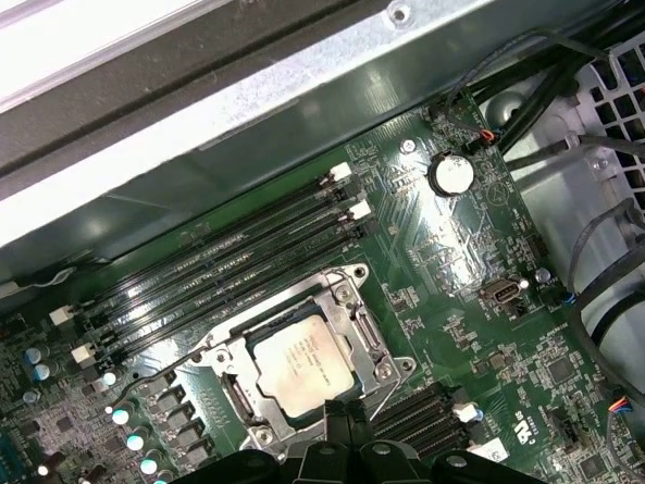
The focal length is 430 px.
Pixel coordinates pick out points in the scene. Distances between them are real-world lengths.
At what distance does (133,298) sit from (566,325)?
230 millimetres

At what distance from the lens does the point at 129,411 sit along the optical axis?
21.4 centimetres

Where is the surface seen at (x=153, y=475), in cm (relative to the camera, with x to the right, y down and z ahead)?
(-8.7, 12.0, 21.7)

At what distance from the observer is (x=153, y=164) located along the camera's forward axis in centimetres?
7.1

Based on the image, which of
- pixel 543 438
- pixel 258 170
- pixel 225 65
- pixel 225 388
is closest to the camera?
pixel 225 65

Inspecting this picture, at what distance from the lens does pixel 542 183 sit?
24.6 centimetres

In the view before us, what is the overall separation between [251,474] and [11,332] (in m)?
0.181

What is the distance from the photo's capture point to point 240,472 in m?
0.097

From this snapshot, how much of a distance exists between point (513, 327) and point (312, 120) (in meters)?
0.162

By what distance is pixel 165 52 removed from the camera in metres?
0.069

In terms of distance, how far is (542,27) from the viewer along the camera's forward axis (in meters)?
0.191

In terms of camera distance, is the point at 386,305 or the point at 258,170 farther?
the point at 386,305

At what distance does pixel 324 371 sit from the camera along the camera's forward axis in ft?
0.706

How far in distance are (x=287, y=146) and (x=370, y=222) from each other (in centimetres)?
6.0

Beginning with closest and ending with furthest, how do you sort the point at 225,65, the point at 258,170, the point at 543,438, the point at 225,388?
the point at 225,65
the point at 258,170
the point at 225,388
the point at 543,438

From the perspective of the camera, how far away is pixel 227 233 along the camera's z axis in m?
0.216

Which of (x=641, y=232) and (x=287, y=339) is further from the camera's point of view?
(x=641, y=232)

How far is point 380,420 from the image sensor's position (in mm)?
222

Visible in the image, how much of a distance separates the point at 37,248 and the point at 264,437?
0.457 feet

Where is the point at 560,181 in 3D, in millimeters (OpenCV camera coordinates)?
(137, -35, 247)

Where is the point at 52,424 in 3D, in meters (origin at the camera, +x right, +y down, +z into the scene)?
(-0.137, 0.093, 0.214)

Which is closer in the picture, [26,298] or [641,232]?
[26,298]

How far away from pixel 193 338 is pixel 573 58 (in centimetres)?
25.0
